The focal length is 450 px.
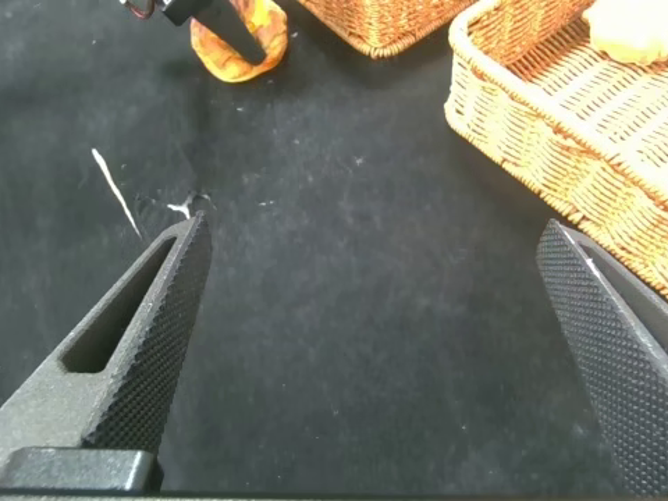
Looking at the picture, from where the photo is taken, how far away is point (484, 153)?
12.19 inches

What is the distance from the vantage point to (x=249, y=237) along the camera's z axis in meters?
0.312

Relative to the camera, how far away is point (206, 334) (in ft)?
0.930

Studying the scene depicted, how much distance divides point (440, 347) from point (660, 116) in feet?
0.736

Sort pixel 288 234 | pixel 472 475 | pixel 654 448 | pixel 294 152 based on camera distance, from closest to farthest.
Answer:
pixel 654 448
pixel 472 475
pixel 288 234
pixel 294 152

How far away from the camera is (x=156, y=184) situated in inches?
13.76

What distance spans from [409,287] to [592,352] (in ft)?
0.577

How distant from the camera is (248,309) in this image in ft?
0.939

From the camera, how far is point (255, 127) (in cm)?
35.9

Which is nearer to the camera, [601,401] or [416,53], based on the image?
[601,401]

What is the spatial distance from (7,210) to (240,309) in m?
0.225

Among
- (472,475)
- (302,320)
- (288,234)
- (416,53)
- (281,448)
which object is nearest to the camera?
(472,475)

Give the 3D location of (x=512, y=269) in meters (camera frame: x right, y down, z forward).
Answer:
(0.107, 0.011, 0.268)

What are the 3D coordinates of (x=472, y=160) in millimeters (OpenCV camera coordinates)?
(95, -62, 309)

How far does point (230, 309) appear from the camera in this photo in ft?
0.946

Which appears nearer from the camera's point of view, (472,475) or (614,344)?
(614,344)

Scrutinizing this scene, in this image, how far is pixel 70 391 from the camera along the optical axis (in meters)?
0.075

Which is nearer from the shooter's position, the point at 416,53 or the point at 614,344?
the point at 614,344

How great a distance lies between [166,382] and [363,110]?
11.48 inches

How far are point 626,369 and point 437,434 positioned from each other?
0.539 ft

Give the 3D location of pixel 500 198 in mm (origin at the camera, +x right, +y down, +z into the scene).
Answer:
(108, -34, 292)

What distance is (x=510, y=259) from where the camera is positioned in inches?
10.67

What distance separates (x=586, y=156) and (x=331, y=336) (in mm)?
172
